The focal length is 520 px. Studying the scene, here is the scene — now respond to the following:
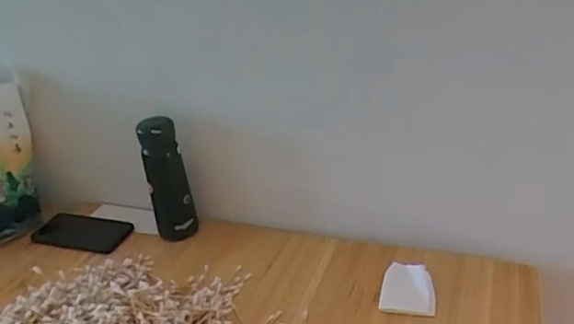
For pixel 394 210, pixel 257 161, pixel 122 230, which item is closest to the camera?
pixel 394 210

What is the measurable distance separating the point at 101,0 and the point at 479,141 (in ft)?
1.724

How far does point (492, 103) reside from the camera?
0.453m

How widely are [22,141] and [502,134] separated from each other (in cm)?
74.3

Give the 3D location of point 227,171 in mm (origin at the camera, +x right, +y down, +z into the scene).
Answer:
(-89, 15, 784)

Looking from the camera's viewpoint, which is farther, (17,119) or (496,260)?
(17,119)

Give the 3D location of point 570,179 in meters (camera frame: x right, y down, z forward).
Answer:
(0.304, 0.018, 0.557)

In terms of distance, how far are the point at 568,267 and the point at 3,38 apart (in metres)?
0.876

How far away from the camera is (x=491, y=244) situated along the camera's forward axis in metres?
0.659

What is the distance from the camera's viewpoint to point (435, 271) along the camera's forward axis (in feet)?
2.112

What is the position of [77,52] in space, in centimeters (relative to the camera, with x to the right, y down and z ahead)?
(-31.9, -16.6, 79.2)

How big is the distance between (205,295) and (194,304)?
0.019 m

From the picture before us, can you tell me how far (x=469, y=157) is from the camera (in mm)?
554

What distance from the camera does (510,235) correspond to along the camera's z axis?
639mm

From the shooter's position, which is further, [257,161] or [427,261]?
[257,161]

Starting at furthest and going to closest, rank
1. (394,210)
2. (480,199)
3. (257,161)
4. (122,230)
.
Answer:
(122,230), (257,161), (394,210), (480,199)

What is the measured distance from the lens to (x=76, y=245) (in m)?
0.810

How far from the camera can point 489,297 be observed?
2.004 feet

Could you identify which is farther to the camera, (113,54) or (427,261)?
(113,54)

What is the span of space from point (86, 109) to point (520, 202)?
66.4cm

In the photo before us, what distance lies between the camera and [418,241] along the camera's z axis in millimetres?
694

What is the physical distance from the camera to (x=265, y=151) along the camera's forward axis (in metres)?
0.726

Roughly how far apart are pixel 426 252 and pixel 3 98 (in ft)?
2.288
